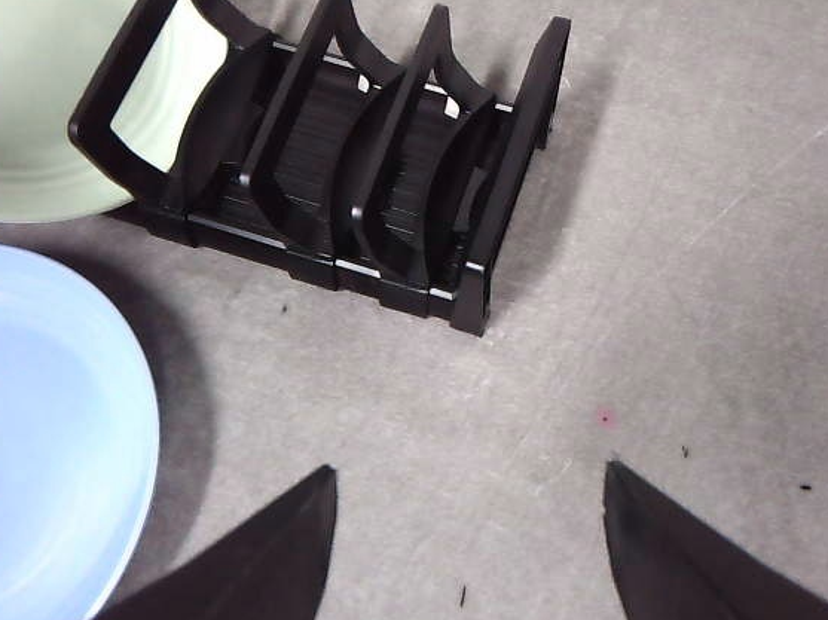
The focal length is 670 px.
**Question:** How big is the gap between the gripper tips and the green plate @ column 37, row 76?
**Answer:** 12.7 inches.

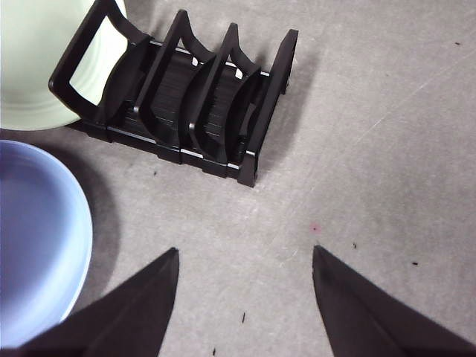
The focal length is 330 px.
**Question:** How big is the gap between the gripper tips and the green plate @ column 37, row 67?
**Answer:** 12.4 inches.

